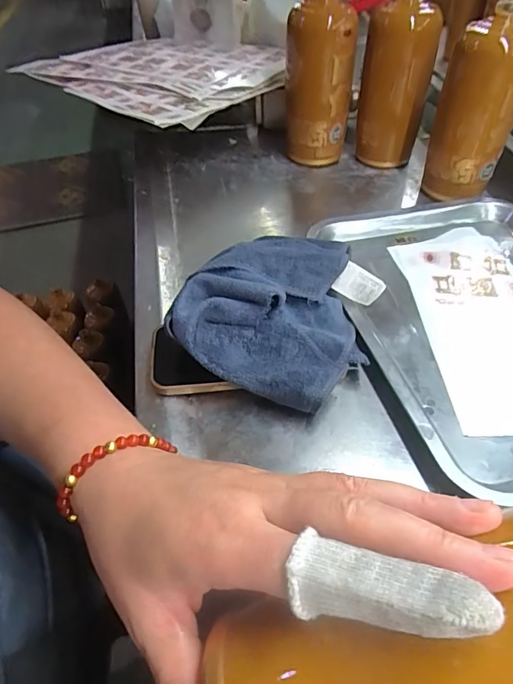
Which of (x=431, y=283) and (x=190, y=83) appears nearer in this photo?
(x=431, y=283)

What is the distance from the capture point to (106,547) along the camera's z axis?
17.4 cm

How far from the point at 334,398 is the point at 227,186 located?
1.210 feet

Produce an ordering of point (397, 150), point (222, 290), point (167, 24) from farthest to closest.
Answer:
point (167, 24)
point (397, 150)
point (222, 290)

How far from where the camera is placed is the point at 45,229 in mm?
2155

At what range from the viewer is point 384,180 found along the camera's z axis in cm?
62.9

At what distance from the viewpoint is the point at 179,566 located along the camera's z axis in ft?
0.501

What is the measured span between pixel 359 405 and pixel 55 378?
8.67 inches

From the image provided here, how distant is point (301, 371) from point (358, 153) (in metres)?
0.448

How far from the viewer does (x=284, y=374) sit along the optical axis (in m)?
0.331

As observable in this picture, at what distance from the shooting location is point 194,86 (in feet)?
2.111

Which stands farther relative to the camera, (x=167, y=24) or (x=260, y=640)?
(x=167, y=24)

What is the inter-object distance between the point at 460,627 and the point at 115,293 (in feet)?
3.944

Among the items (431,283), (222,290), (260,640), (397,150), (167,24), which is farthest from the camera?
(167,24)

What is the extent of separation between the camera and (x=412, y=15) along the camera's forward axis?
56.0 centimetres

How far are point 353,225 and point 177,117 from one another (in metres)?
0.243

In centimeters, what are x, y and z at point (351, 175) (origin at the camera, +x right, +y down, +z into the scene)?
(13.2, -22.0, 64.8)

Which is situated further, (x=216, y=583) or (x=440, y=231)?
(x=440, y=231)

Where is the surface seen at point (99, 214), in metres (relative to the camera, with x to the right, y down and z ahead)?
(-0.671, -0.527, 2.084)

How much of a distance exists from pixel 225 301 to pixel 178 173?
38.5cm

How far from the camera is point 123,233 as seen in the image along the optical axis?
2.038 m

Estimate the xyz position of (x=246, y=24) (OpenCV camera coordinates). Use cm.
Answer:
(-1.2, -50.9, 82.1)

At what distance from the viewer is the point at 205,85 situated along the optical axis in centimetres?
65.3
